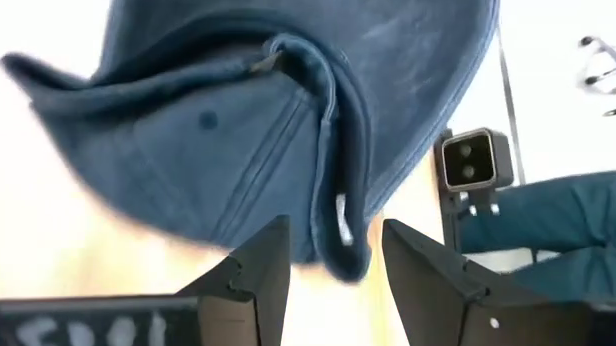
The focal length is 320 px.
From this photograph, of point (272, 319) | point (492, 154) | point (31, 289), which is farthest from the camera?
point (492, 154)

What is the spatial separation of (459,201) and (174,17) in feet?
0.868

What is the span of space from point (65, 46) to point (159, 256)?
13.5cm

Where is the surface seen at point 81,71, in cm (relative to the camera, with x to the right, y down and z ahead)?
(-13.3, -6.0, 19.0)

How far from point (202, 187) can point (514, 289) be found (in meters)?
0.165

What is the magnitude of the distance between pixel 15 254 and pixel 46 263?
1.3 centimetres

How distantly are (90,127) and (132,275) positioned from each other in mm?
85

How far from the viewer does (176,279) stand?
188 millimetres

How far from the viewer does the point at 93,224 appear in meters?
0.174

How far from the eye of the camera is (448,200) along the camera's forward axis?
28.6cm

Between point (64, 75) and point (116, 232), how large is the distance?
9.5 cm

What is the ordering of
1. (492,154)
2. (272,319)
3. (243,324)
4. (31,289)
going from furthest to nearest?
(492,154) > (31,289) > (272,319) > (243,324)

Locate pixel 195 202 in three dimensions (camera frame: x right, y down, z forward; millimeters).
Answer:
(-66, 17, 190)

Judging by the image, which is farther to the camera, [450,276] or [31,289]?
[31,289]

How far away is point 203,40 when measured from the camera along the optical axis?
0.206m

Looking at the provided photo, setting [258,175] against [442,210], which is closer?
[258,175]

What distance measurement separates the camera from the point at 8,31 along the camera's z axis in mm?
177

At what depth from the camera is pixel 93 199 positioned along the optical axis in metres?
0.176

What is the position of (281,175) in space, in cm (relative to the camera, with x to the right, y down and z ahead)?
(-1.7, 0.2, 20.4)

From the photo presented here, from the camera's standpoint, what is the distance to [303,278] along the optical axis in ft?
0.746

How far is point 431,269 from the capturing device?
7.3 centimetres

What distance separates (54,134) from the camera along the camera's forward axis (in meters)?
0.175
